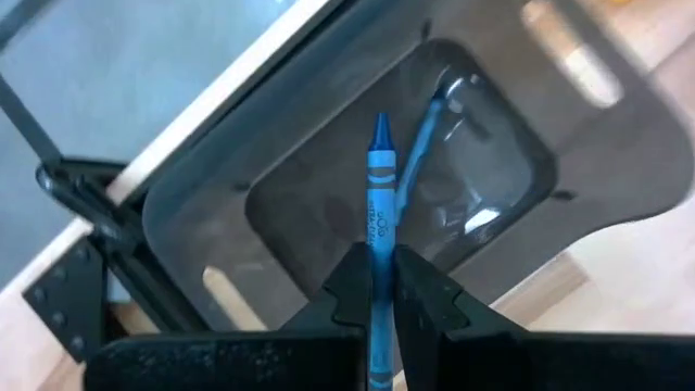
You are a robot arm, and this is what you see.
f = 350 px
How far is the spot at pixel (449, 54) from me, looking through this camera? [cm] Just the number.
21.4
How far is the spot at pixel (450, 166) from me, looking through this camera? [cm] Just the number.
21.6
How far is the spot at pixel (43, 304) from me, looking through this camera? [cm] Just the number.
22.5
